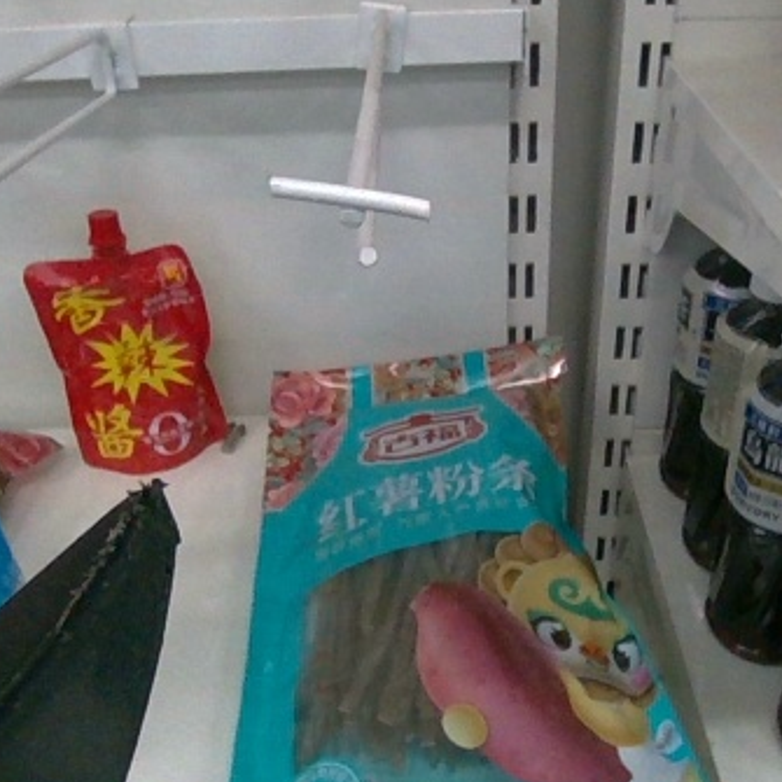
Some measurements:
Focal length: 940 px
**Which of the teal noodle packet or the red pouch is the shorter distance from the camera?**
The teal noodle packet

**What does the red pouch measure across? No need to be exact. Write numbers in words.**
Nine centimetres

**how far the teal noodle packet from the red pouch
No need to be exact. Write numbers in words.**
Twenty-nine centimetres

